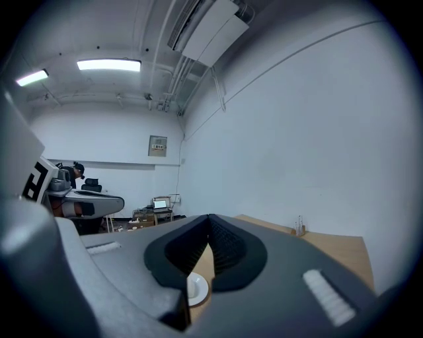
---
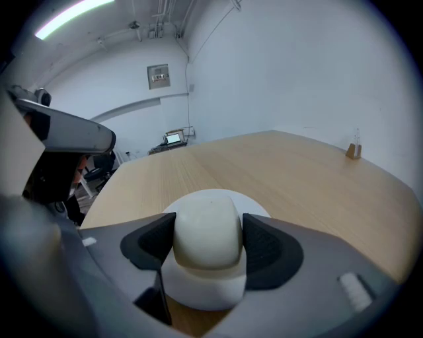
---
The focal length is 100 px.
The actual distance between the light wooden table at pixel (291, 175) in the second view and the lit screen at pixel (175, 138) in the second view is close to 186 cm.
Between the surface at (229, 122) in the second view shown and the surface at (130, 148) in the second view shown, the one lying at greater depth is the surface at (130, 148) in the second view shown.
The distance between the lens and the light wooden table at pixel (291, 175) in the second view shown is 21 cm.
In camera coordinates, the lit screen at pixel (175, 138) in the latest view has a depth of 177 cm.
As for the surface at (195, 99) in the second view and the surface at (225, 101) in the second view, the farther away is the surface at (195, 99) in the second view.
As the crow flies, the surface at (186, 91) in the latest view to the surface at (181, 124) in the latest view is 68 cm.
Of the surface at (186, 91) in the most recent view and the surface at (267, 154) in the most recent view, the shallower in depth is the surface at (267, 154) in the most recent view.
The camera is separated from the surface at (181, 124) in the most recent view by 199 cm.
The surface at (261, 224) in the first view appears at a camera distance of 64 cm.
